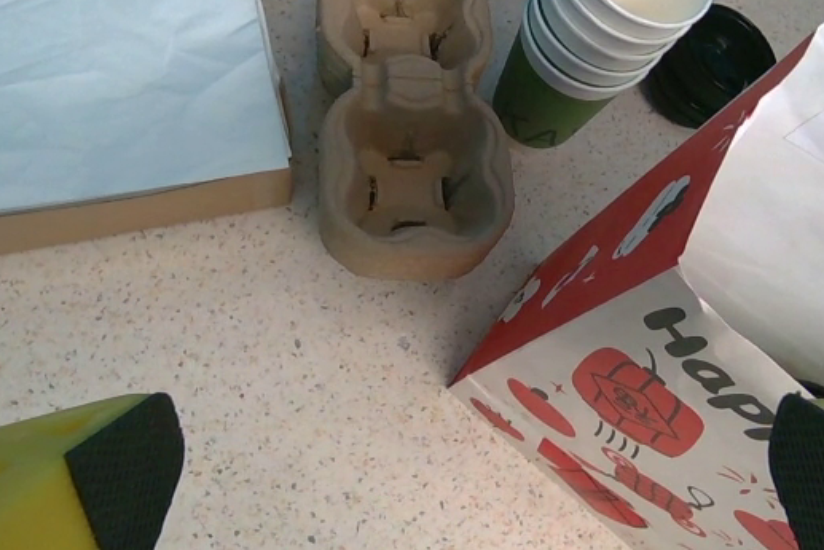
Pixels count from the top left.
Prompt: Is the brown cardboard box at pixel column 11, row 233 less than 700 millimeters from the gripper's fingertips? Yes or no?
Response: Yes

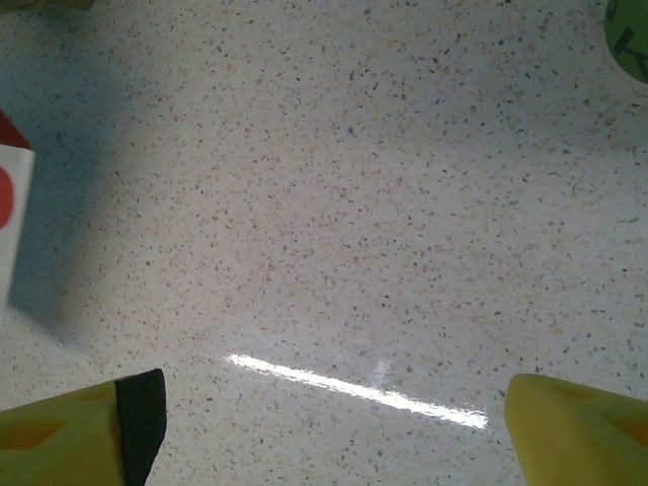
Prompt: Is the green cup at pixel column 626, row 15 less than 80 millimeters from the gripper's fingertips? Yes or no?
Response: No

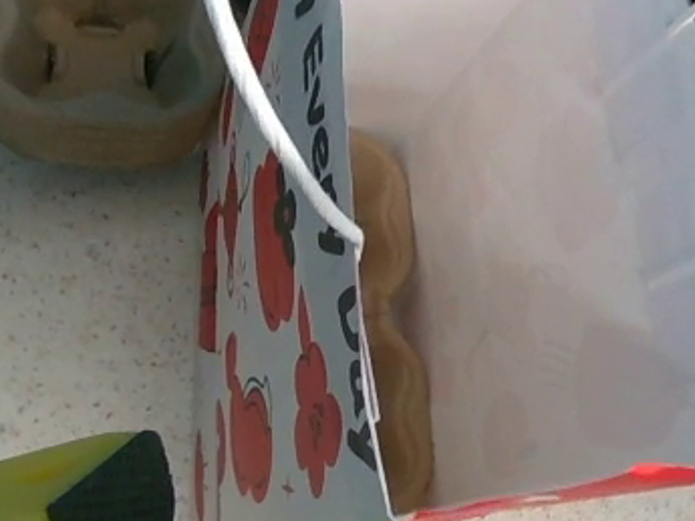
Prompt: Is the paper bag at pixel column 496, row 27 less than 100 millimeters from the gripper's fingertips? Yes or no?
Response: No

